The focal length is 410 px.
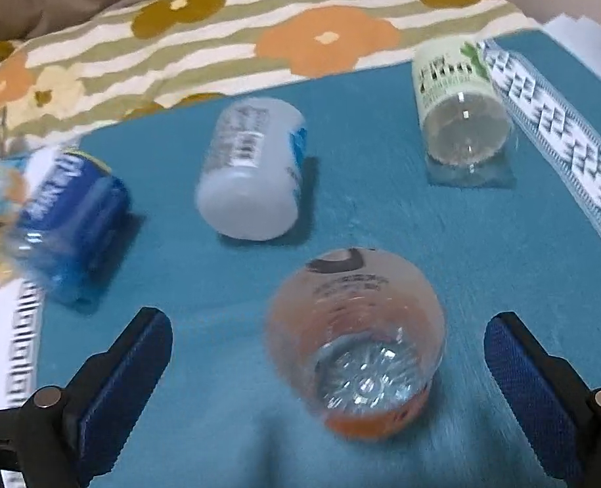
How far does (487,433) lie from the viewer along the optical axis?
19.0 cm

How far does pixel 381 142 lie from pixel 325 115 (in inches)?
2.32

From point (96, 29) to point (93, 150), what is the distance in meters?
0.866

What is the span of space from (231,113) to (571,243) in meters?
0.242

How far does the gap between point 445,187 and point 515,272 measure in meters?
0.079

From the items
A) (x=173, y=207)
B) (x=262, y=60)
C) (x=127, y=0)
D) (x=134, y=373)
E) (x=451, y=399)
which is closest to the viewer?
(x=134, y=373)

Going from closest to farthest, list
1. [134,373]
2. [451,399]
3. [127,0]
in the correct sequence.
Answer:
[134,373]
[451,399]
[127,0]

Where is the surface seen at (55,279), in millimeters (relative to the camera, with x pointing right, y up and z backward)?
(-159, -26, -227)

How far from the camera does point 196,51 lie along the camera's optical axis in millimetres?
826

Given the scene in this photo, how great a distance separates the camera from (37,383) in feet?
0.723

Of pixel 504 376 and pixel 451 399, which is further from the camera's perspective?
pixel 451 399

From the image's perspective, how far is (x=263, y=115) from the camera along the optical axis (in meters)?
0.244

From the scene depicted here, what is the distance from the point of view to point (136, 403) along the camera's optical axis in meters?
0.089

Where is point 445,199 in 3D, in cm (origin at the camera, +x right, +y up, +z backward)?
(9.9, 3.0, -26.2)

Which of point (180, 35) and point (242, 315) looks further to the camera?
point (180, 35)

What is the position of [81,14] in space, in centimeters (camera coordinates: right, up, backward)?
(-72.9, 71.7, -101.7)

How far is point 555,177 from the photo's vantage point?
256 millimetres

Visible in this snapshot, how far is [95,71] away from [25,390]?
2.949 feet

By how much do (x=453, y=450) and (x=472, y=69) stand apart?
0.796 ft

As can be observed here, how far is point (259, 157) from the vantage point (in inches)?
8.90

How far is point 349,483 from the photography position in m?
0.188

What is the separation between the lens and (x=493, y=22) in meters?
0.707

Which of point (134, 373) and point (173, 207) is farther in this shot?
point (173, 207)
